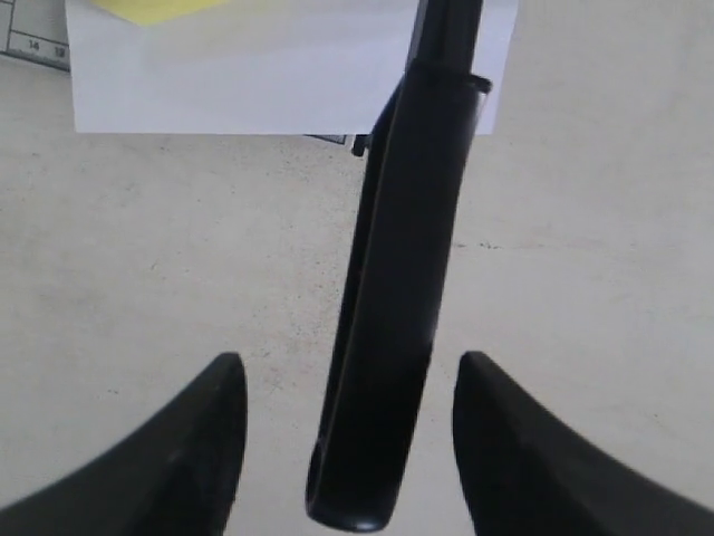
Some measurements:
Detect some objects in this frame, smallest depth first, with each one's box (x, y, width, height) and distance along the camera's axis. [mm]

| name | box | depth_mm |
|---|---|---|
| black plastic handle | [307, 59, 179, 473] | 114 |
| white paper | [67, 0, 451, 134] | 231 |

